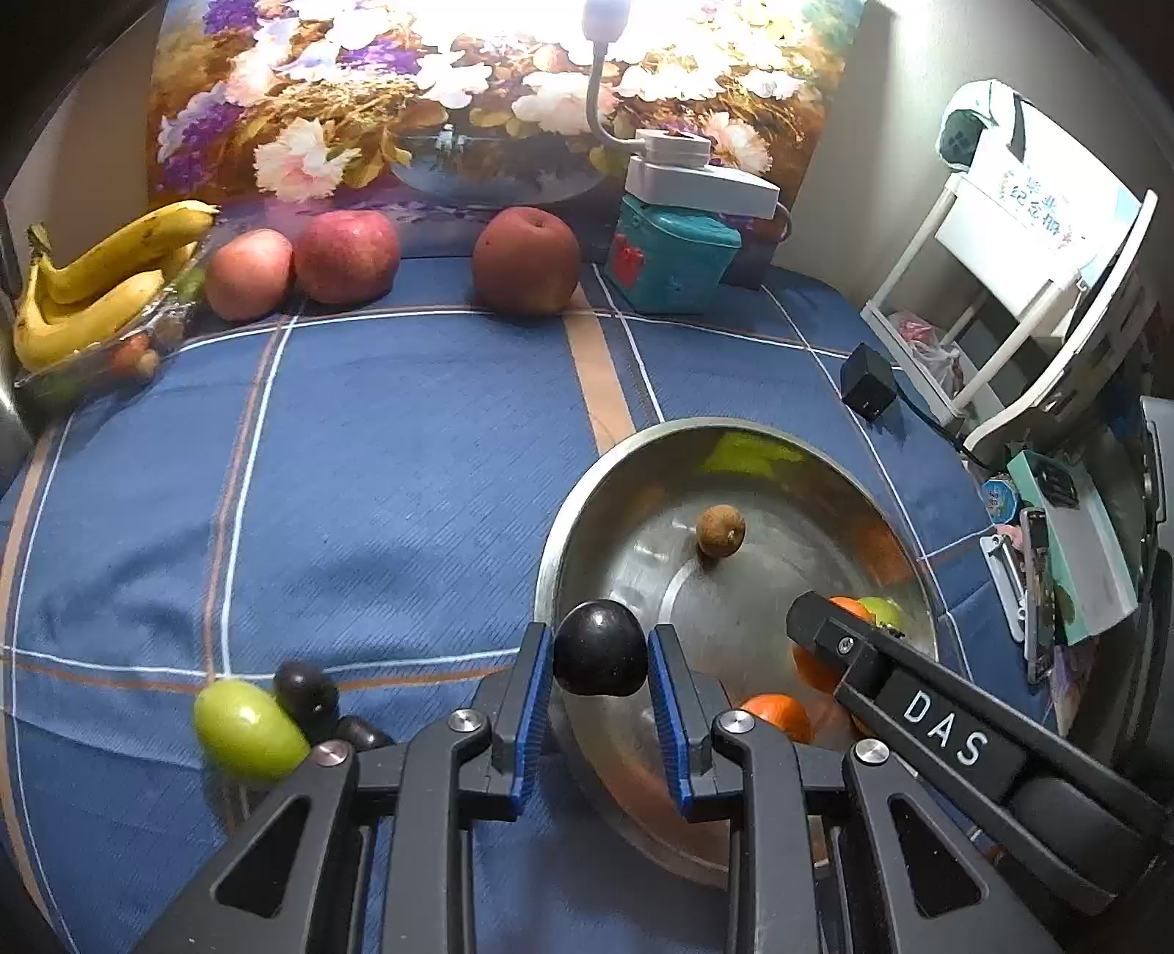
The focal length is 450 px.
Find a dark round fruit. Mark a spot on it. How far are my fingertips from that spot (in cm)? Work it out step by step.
Where the fingertips would meet: at (593, 633), depth ≈ 13.1 cm
Dark round fruit: at (600, 650), depth ≈ 11.8 cm
Forward = object depth − fingertip depth = 11.8 − 13.1 = -1.3 cm
Right of the fingertips ≈ 0.2 cm
Down from the fingertips ≈ 0.1 cm
Straight-line distance = √(forward² + right² + down²) = √((-1.3)² + 0.2² + 0.1²) = 1.3 cm
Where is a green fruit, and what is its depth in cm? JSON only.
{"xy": [246, 729], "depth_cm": 10.7}
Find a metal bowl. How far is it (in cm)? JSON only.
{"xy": [734, 448], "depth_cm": 24.1}
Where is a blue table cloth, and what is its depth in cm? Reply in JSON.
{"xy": [382, 470], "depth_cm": 20.4}
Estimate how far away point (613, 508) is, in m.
0.207
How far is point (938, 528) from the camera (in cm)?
30.4
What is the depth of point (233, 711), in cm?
10.8
